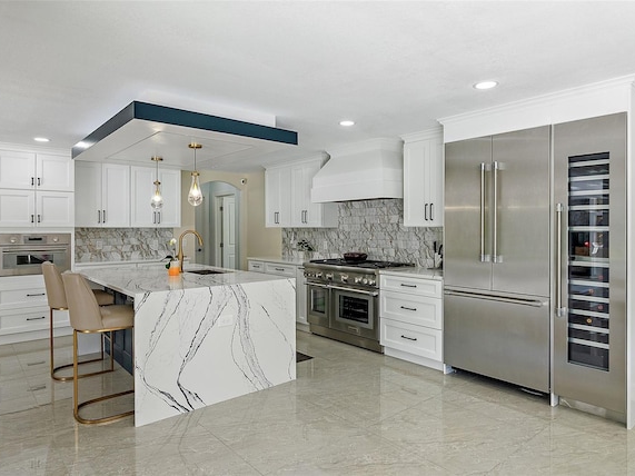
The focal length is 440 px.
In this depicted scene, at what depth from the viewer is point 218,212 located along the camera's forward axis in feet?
30.7

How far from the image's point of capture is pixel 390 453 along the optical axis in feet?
8.77

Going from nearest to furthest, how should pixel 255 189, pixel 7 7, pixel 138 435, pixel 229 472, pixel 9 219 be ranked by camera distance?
1. pixel 7 7
2. pixel 229 472
3. pixel 138 435
4. pixel 9 219
5. pixel 255 189

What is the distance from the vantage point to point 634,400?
3064mm

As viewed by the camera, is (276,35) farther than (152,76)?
No

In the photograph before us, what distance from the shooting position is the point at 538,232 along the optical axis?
3405 millimetres

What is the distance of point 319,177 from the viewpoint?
562cm

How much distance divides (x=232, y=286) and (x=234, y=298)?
0.33 ft

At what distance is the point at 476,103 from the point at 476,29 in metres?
1.42

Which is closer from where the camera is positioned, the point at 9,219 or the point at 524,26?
the point at 524,26

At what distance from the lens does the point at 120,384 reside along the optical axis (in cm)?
390

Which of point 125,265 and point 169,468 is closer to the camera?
point 169,468

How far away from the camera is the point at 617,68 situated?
2.81 meters

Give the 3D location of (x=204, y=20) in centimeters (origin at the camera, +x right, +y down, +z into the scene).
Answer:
(-56, -107, 217)

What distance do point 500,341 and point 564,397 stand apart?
59cm

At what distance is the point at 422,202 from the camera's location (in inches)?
181

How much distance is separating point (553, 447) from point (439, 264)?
2.35 meters

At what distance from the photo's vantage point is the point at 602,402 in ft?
10.2

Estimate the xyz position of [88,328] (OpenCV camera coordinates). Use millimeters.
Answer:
(-1652, 654, 3187)

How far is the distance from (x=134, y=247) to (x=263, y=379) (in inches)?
150

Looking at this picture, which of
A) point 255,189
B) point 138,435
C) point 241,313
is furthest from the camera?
point 255,189

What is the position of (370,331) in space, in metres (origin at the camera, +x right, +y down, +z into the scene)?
(0.59, 1.04, 4.86)

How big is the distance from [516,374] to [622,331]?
2.85ft
